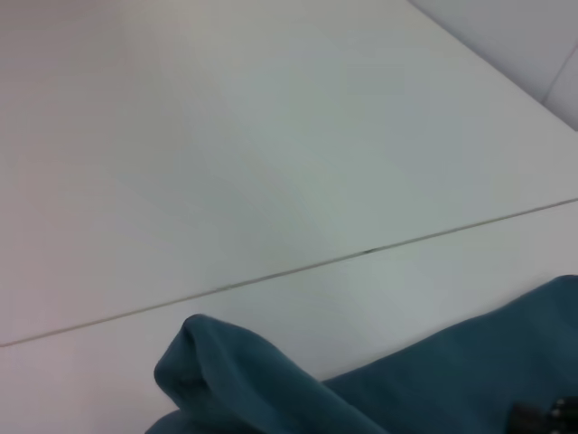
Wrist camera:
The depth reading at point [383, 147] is 26.3 inches.
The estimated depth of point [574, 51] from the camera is 31.8 inches.
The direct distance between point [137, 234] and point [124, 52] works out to 12.6 inches.
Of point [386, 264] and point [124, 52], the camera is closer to point [386, 264].
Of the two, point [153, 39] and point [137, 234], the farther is point [153, 39].
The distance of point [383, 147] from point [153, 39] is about 13.3 inches.
